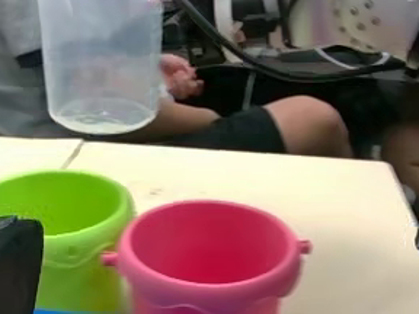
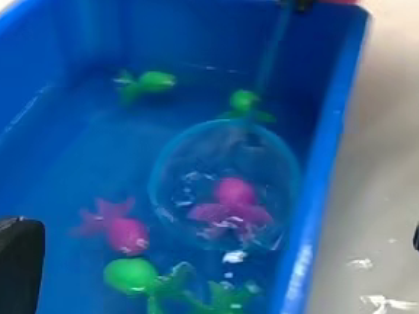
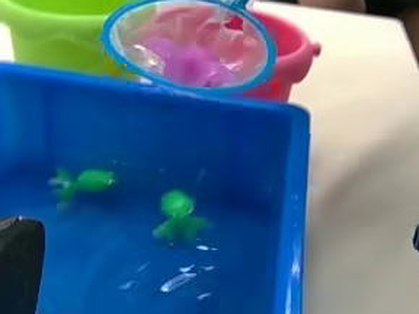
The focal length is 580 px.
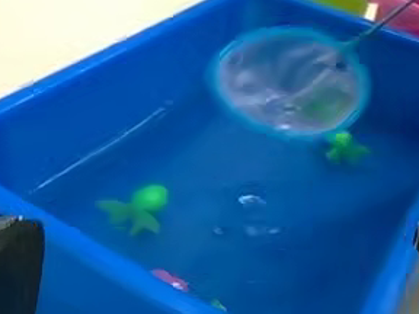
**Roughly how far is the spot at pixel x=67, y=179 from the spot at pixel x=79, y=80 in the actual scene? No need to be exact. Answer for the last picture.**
5cm

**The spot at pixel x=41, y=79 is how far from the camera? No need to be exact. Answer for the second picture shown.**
34cm

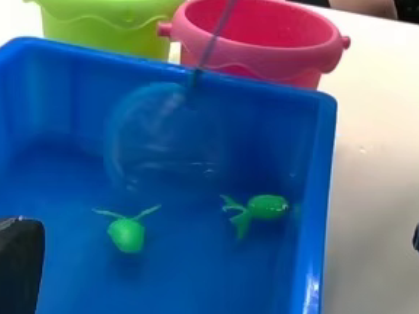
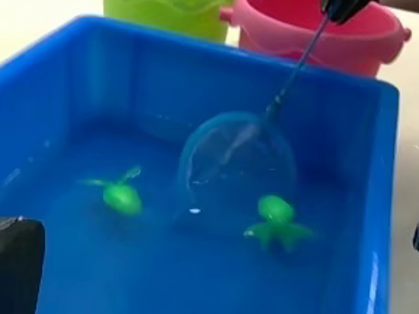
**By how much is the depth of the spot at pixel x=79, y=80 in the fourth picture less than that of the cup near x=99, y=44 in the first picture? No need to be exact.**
10cm

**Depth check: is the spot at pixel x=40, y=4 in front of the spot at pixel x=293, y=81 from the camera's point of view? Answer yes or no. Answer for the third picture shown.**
no

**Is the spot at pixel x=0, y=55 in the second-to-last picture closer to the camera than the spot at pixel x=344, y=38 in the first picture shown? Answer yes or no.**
yes

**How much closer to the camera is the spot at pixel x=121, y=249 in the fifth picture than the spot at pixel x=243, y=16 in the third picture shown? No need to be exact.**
5cm

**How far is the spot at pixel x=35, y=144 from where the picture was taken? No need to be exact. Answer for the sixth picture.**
32cm

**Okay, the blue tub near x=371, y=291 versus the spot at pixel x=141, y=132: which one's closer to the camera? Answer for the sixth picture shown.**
the blue tub near x=371, y=291

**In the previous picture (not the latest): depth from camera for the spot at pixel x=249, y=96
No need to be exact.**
32cm

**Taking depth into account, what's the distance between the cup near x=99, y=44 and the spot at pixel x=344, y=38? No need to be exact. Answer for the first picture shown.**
17cm

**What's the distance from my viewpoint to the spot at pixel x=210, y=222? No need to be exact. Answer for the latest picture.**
30cm

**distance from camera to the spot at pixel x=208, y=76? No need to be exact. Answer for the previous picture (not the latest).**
32cm

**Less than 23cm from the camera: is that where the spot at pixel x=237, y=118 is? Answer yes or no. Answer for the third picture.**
no

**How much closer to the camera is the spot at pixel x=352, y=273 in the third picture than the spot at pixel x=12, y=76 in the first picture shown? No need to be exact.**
61cm

